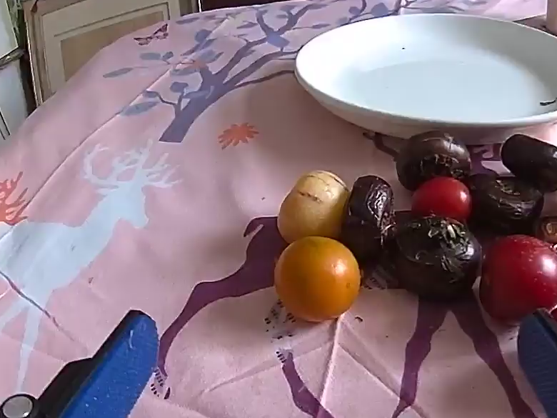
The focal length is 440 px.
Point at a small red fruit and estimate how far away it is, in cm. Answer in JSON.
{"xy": [523, 276], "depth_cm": 16.4}
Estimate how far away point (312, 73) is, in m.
0.353
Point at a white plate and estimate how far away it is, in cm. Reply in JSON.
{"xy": [479, 78], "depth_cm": 37.0}
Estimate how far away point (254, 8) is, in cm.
63.3
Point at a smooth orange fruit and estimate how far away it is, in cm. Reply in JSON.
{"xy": [316, 272], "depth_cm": 18.2}
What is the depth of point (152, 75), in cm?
47.1
